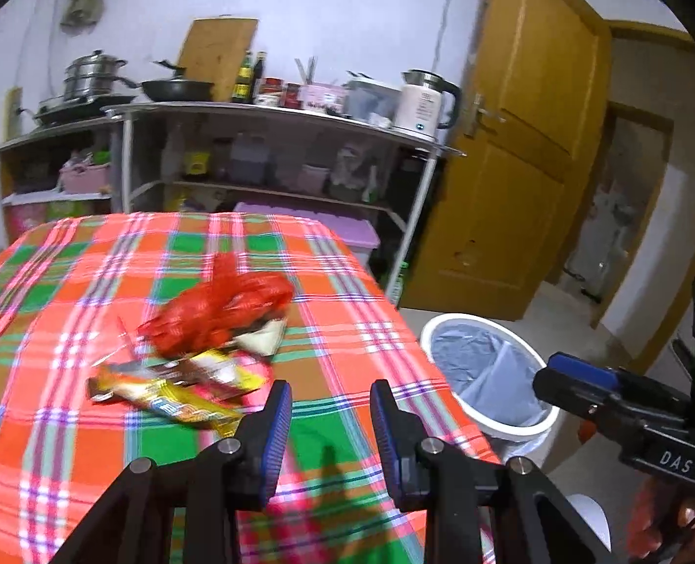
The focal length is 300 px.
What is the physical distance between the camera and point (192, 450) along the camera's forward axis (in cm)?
15.3

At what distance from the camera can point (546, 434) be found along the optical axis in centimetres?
30.7

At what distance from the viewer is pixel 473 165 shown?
105.2cm

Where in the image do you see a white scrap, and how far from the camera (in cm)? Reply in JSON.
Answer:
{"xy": [263, 340], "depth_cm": 23.2}

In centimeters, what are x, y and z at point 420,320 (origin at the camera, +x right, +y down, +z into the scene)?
(32.7, 17.1, 131.6)

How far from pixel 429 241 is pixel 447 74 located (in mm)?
856

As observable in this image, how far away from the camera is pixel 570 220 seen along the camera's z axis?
1255 millimetres

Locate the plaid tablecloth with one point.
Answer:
(43, 320)

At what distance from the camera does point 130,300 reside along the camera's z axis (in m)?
0.250

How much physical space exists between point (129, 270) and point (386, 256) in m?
1.131

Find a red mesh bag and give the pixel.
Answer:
(219,310)

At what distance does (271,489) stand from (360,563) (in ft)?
0.375

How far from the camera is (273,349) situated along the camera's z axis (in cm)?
22.4

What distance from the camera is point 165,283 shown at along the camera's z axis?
0.291m

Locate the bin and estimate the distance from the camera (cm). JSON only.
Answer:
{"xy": [523, 428], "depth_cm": 28.7}

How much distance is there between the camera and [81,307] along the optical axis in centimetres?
21.7

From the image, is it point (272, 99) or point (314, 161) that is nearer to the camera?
point (272, 99)

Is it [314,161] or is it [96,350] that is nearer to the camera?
[96,350]

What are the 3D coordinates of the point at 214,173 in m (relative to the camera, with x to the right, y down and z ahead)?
(-0.547, -0.468, 1.122)

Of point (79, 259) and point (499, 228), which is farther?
point (499, 228)

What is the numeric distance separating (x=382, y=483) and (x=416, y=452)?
126 millimetres
